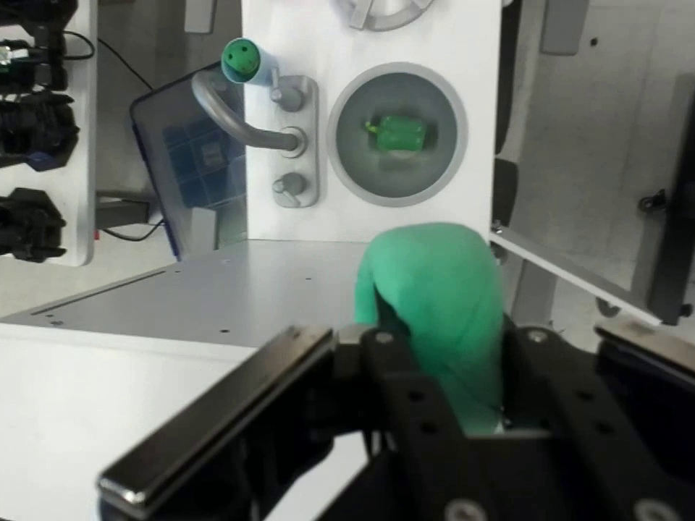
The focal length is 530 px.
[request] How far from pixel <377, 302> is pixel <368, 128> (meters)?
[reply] The distance is about 0.516 meters.
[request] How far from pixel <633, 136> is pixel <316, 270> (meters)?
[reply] The distance is about 1.196 meters.
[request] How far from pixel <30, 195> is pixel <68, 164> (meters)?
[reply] The distance is about 0.099 meters.
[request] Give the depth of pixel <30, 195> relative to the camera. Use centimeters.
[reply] I'd estimate 106.3 centimeters.
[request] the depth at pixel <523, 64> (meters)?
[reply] Estimated at 1.397 meters.
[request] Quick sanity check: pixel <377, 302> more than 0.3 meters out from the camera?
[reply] no
